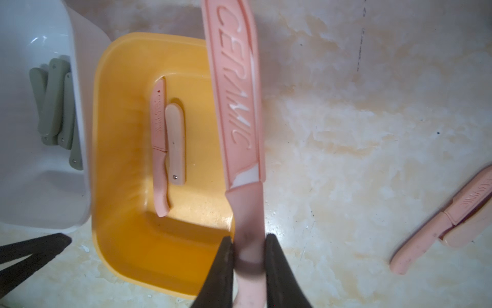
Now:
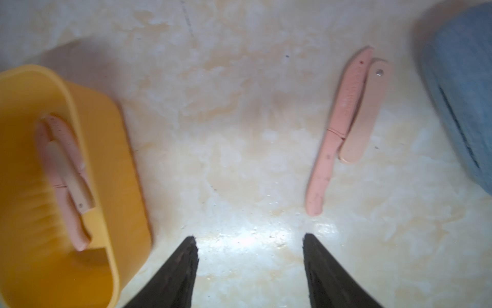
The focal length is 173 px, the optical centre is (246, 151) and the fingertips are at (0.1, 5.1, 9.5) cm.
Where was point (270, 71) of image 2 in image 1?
[415, 138]
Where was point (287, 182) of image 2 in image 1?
[382, 236]
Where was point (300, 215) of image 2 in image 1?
[379, 266]
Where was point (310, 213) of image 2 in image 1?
[394, 271]
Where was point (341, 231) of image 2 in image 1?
[408, 292]
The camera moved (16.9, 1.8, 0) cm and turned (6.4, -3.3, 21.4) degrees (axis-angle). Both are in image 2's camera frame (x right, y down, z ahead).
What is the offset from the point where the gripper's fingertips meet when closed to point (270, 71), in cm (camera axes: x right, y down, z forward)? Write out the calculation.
In image 1: (415, 138)
Lens distortion: small
Corrected for the turn = (415, 138) rotated by (-6.4, 3.3, -21.4) degrees = (417, 92)
Disparity in x = 417 - 270 = 147 px
Pixels from centre = 417 - 246 = 171 px
Depth = (focal length * move right - pixels from centre * move ahead) / disparity = (173 * 16.9 - 171 * 0) / 147 = (2923.7 - 0) / 147 = 2923.7 / 147 = 19.9 cm
Right of the camera ~ 2.7 cm
Down from the camera ~ -8.6 cm
From the fingertips = (right, down, depth) - fingertips = (2.7, -8.6, 19.9) - (0.1, 5.1, 9.5) = (2.6, -13.7, 10.4) cm
Between the fingers? no
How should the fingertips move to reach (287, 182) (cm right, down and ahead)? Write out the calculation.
In image 1: (382, 236)
Lens distortion: small
Corrected for the turn = (382, 236) rotated by (-6.4, 3.3, -21.4) degrees = (434, 201)
Disparity in x = 434 - 287 = 147 px
Pixels from centre = 434 - 246 = 188 px
Depth = (focal length * move right - pixels from centre * move ahead) / disparity = (173 * 16.9 - 188 * 0) / 147 = (2923.7 - 0) / 147 = 2923.7 / 147 = 19.9 cm
Right of the camera ~ 4.7 cm
Down from the camera ~ 3.3 cm
From the fingertips = (right, down, depth) - fingertips = (4.7, 3.3, 19.9) - (0.1, 5.1, 9.5) = (4.6, -1.8, 10.4) cm
Between the fingers? no
